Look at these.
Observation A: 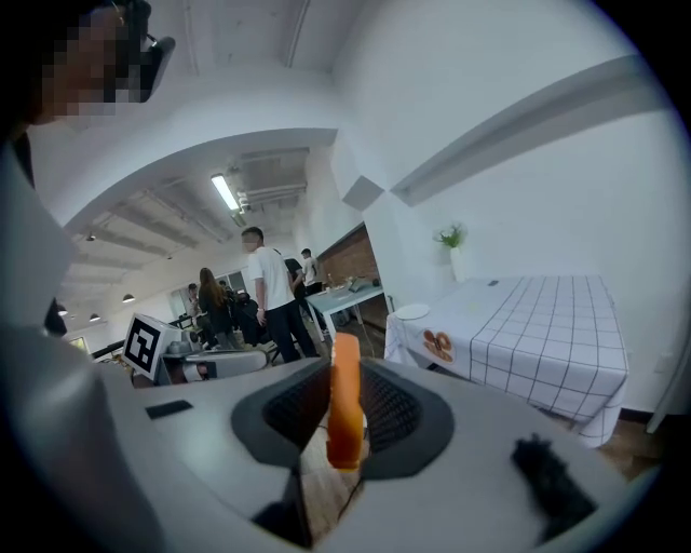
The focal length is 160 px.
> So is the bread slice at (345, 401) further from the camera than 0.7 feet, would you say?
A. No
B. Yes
A
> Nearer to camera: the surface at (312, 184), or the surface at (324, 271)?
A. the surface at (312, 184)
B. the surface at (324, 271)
A
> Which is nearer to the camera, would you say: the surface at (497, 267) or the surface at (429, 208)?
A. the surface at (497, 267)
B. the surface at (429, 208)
A
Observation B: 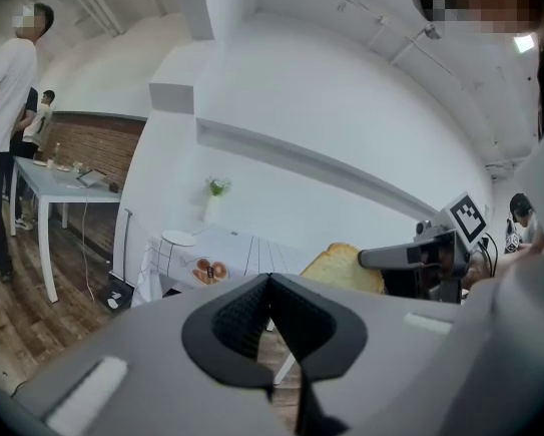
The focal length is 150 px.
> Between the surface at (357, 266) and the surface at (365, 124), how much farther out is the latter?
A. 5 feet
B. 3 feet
B
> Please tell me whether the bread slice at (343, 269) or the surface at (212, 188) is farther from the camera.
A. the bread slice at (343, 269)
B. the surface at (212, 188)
B
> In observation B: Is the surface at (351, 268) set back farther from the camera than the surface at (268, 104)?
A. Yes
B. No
B
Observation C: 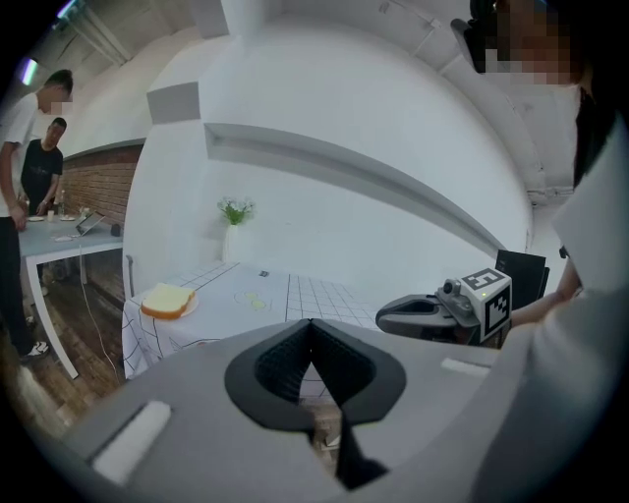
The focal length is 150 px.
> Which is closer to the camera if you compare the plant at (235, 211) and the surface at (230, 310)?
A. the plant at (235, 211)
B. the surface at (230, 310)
B
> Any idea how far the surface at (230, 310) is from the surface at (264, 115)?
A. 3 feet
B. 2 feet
A
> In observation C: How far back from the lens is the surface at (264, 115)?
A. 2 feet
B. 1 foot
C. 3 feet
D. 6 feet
A
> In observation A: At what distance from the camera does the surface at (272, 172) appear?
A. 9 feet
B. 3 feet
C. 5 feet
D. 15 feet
A
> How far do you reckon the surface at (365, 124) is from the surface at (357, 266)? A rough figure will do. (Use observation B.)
4 feet
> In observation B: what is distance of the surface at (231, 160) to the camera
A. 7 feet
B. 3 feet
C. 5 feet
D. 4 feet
D
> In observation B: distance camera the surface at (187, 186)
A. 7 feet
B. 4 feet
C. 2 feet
B
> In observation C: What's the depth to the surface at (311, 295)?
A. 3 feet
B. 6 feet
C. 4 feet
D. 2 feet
D
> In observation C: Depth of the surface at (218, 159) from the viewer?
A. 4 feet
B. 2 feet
B
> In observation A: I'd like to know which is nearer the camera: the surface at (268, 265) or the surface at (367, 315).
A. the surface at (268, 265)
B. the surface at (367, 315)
A
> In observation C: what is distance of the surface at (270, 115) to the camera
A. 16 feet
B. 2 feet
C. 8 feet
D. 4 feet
B
